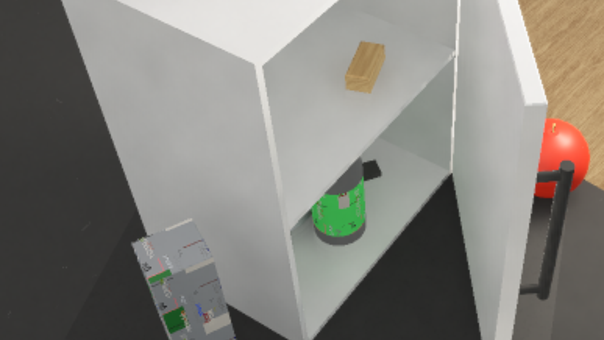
The distance from the camera to the box at (x=192, y=311) comes out to 26.9 inches.
The estimated depth of the block at (x=365, y=67) from the camera is 30.3 inches.
Looking through the camera, point (x=365, y=122) is about 29.5 inches away.
The range from the camera to point (x=479, y=320) is 31.2 inches.
Between point (x=258, y=322) and point (x=158, y=281), the more distant from the lens is point (x=258, y=322).
